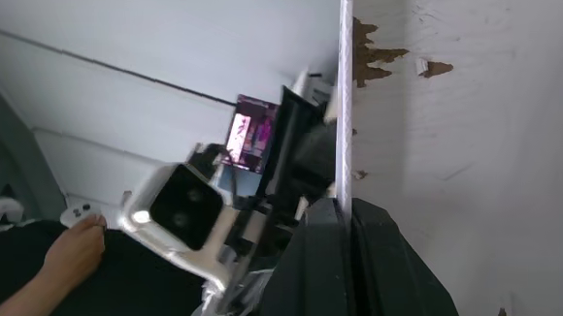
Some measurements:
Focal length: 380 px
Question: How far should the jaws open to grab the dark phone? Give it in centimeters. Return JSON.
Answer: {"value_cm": 3.4}

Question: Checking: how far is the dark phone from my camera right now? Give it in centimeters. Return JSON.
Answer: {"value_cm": 21.0}

